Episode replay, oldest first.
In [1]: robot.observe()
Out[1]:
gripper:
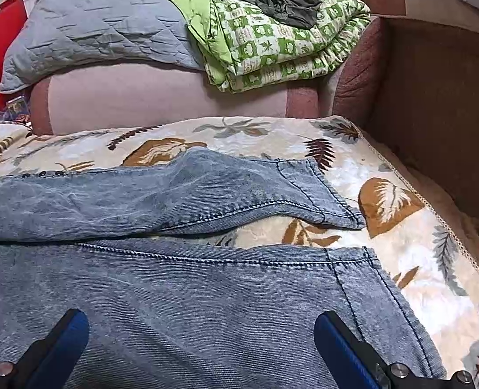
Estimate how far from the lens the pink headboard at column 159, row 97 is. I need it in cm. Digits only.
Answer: 60.5
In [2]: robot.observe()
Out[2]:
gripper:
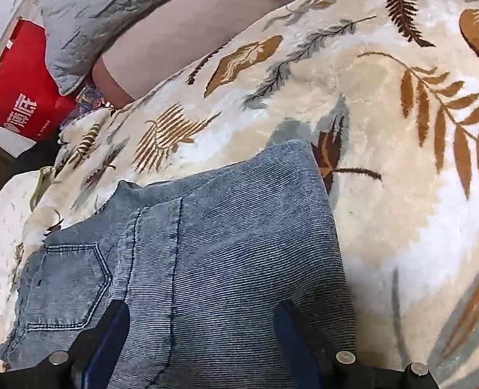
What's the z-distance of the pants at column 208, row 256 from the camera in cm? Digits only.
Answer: 17.5
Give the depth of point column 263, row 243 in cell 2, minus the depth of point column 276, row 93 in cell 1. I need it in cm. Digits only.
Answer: -47.5
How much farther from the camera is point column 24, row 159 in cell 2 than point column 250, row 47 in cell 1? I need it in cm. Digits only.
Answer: 16.5
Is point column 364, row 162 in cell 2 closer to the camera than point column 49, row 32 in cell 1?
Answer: Yes.
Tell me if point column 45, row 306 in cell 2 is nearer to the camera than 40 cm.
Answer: Yes.
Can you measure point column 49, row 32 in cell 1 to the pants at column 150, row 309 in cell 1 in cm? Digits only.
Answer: 73.9
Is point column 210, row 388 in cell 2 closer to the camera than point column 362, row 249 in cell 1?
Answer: Yes.
